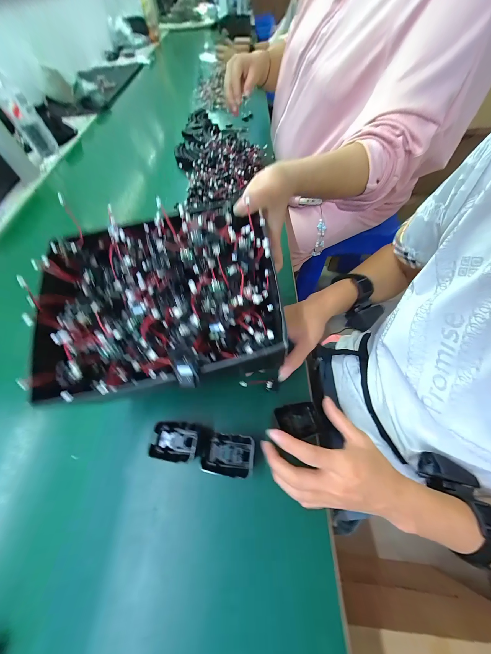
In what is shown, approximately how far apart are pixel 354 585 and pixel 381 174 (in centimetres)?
94.2

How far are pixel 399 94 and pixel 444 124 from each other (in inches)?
3.66

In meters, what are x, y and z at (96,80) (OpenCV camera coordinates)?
(-0.798, -1.320, 1.180)

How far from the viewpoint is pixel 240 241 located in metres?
0.229

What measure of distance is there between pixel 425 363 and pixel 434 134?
366 mm

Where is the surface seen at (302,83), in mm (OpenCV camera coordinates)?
(130, -556, 501)

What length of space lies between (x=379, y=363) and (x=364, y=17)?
1.979 ft

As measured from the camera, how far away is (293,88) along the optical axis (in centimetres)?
53.7

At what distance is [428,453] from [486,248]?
0.262 metres

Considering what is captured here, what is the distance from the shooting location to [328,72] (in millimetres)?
469

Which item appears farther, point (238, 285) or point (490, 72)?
point (490, 72)

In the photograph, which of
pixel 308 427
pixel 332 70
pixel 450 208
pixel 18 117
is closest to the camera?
pixel 450 208

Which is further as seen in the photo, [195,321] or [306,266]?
[306,266]

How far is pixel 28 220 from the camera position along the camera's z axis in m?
0.611

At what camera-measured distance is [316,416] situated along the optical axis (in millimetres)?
314

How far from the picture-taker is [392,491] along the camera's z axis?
232 mm

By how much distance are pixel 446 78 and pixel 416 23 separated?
111mm

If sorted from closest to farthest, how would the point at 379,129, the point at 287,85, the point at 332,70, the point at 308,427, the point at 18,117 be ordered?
the point at 308,427
the point at 379,129
the point at 332,70
the point at 287,85
the point at 18,117

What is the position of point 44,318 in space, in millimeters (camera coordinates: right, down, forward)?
(-196, -8, 215)

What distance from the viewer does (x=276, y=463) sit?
245 mm

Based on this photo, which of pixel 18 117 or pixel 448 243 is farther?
pixel 18 117

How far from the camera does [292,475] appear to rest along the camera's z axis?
0.236m

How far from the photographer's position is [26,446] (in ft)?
0.993
